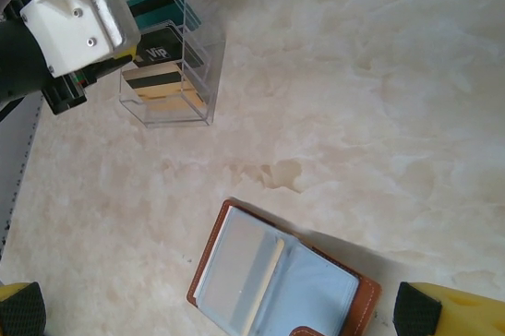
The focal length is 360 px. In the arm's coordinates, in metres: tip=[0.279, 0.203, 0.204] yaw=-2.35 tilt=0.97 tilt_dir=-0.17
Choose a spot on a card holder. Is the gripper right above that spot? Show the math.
Card holder: at (206, 263)
Going straight down, the gripper lands at: (408, 281)
Gap right in the picture ≈ -0.168 m
Gap up in the picture ≈ 0.015 m
Picture right, in the arm's axes = (cos(yaw), sin(yaw)) = (cos(-2.35), sin(-2.35)) = (-0.703, -0.711)
Picture up, in the arm's axes = (-sin(yaw), cos(yaw)) = (0.711, -0.703)
Move = gap right · picture right + gap up · picture up = -0.168 · (-0.703, -0.711) + 0.015 · (0.711, -0.703) = (0.129, 0.109) m
Target = tip + move = (0.279, 0.203) + (0.129, 0.109) = (0.408, 0.312) m
Distance to move = √(0.129² + 0.109²) = 0.169 m
Lined up (within 0.02 m)? 0.169 ≥ 0.02, so no
